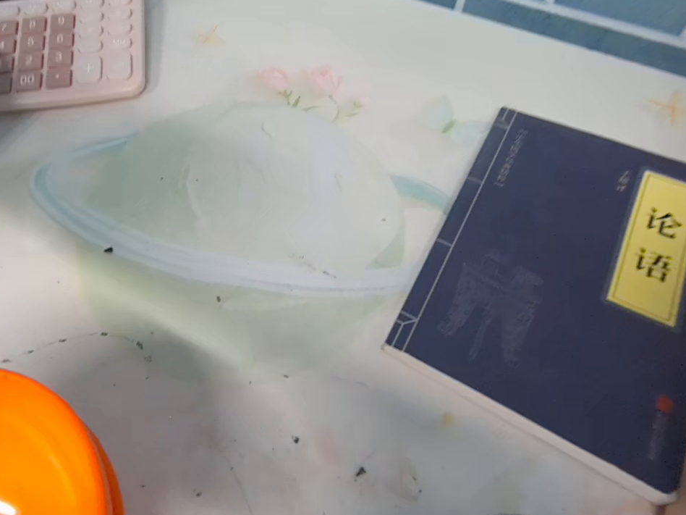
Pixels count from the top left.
the spot at column 545, row 72 depth from viewpoint ... 390mm
sensor-to-spot at column 336, row 67 distance ... 371mm
measured depth of the spot at column 236, row 72 ... 358mm
